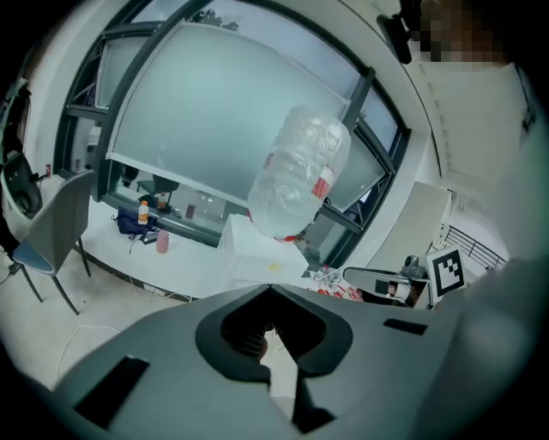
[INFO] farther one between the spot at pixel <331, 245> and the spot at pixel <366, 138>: the spot at pixel <331, 245>
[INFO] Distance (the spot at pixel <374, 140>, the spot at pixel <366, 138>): 88mm
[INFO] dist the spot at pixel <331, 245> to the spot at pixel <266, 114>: 1661mm
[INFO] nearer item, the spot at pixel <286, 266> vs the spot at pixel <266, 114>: the spot at pixel <286, 266>
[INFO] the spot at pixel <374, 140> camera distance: 918mm
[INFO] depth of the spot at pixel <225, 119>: 707mm
